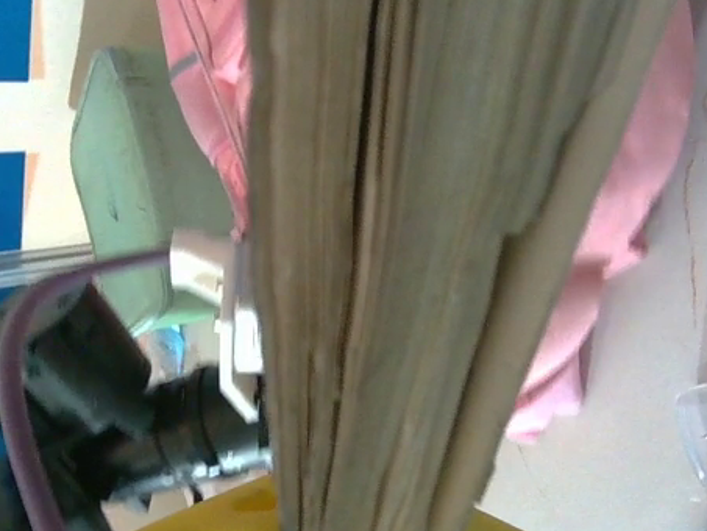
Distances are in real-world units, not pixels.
need distance the spot at pixel (699, 481) to the spot at pixel (693, 47)
Reply in plain English.
Answer: Close to 6.8 inches.
So how far away from us is the spot at pixel (699, 481) in this picture? Reply in plain English.
Answer: About 10.1 inches.
How far back is the spot at pixel (623, 389) relative to the spot at pixel (706, 77), as seen by the camera? Reply in plain English.
Answer: It's 1.8 inches deeper.
which is nearer, the spot at pixel (689, 300) or the spot at pixel (130, 171)
Reply in plain English.
Answer: Should be the spot at pixel (689, 300).
